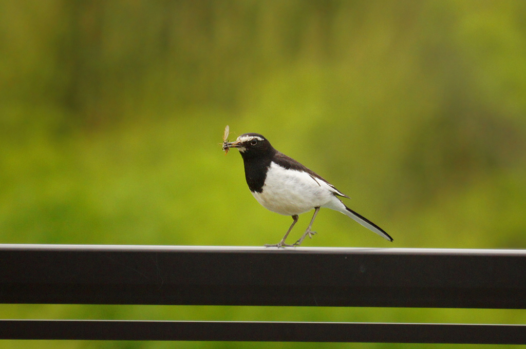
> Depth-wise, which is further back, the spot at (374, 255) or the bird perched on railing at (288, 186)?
The bird perched on railing at (288, 186).
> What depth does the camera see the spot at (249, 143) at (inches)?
Roughly 24.9 in.
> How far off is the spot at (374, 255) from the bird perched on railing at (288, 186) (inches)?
Roughly 5.6 in.
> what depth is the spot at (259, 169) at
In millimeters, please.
Roughly 631 mm.
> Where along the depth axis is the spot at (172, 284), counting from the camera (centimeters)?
Roughly 50.6 cm.
